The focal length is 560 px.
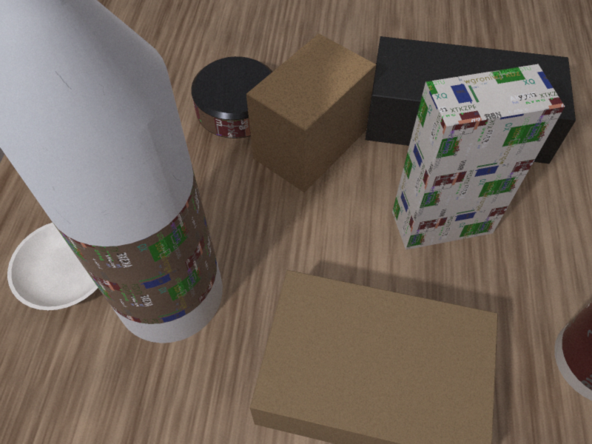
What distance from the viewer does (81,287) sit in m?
0.468

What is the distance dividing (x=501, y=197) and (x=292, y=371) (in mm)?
214

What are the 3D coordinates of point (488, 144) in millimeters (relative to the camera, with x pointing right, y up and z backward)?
(130, 52, -382)

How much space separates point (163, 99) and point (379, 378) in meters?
0.231

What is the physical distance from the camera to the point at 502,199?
450 mm

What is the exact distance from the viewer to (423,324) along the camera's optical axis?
40.1cm

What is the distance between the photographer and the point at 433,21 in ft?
2.132

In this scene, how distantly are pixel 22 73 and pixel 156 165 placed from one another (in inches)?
2.93

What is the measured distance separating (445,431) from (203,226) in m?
0.205

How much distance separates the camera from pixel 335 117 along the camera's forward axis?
48.2 cm

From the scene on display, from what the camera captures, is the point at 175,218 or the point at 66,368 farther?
the point at 66,368

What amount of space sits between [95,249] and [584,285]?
15.27 inches

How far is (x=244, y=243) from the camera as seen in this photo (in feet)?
1.622

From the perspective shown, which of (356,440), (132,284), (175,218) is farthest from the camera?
(356,440)

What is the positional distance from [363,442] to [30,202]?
36.1 centimetres

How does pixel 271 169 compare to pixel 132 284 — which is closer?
pixel 132 284

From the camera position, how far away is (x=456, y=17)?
653mm

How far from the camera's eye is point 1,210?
514 mm

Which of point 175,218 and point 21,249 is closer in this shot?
point 175,218

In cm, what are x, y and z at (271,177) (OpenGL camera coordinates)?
(-2.3, 4.2, -53.3)

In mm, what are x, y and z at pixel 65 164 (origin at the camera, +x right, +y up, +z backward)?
(-103, 26, -253)

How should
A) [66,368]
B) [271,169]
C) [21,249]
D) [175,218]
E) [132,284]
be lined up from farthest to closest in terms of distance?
[271,169]
[21,249]
[66,368]
[132,284]
[175,218]

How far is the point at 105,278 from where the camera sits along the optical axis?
355 millimetres
